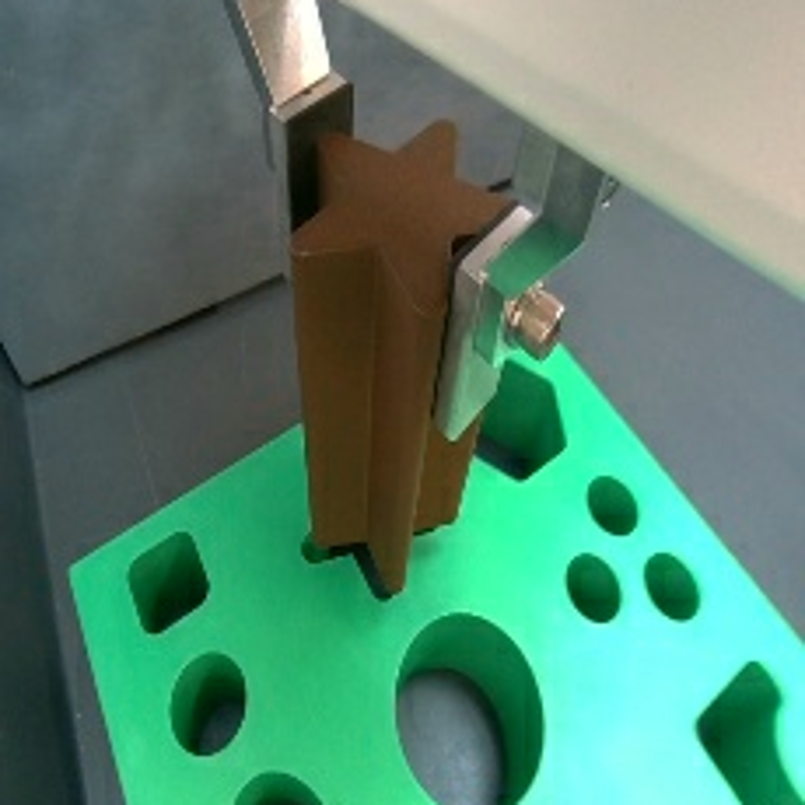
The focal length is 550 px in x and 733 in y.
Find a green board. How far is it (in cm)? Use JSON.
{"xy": [645, 694], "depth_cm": 19.4}
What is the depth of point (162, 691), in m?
0.190
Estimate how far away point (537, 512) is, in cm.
22.5
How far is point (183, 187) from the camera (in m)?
0.315
